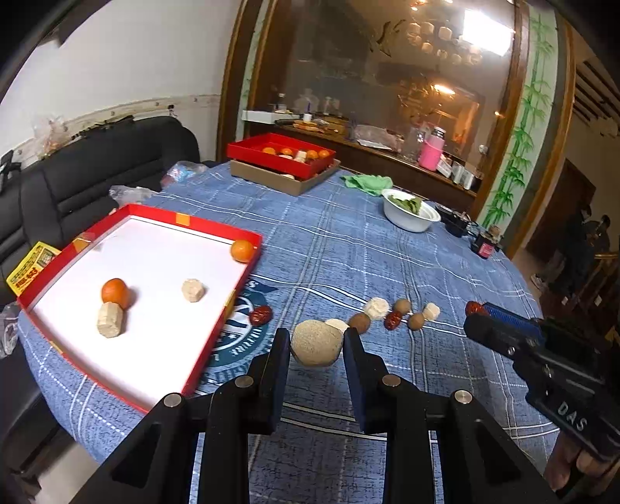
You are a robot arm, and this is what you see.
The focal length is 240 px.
### Numbering the items starting from the image's right edge, which gets number 1, the round beige cake at column 316, row 345 or the small dark jar at column 484, row 244?
the small dark jar

### In pixel coordinates with the origin at the top-left and y increasing downward, which has the smaller y value: the small dark jar at column 484, row 244 or the round beige cake at column 316, row 345?
the small dark jar

### Were the two exactly the same model, which would appear bigger in this gripper's view, the small dark jar at column 484, row 244 or the round beige cake at column 316, row 345?
the round beige cake

